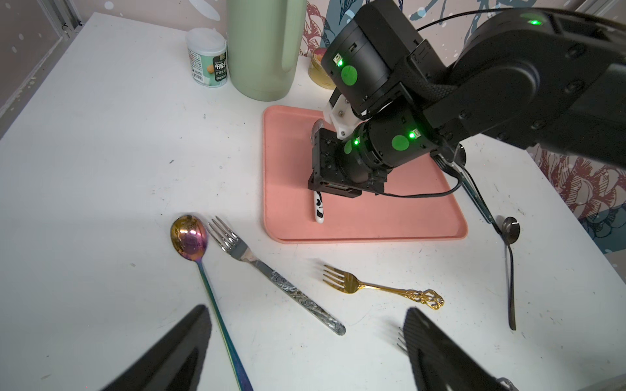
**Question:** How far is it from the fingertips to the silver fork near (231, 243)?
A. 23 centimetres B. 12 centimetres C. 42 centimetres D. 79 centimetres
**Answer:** A

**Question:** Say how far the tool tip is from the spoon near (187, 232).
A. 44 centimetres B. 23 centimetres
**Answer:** B

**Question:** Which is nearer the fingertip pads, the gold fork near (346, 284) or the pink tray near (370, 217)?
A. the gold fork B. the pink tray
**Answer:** A

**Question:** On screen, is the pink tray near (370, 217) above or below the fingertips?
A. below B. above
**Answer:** B

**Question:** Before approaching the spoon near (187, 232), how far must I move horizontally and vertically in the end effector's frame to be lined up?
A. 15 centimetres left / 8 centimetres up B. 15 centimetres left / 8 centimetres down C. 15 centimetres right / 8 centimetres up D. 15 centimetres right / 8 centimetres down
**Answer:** B

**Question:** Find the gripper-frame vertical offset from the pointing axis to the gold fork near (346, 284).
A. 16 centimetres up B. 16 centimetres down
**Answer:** B

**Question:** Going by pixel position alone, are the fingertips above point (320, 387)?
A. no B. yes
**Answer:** B

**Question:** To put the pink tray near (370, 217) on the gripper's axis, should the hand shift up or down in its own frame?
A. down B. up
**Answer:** A

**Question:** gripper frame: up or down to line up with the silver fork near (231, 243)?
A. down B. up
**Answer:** A

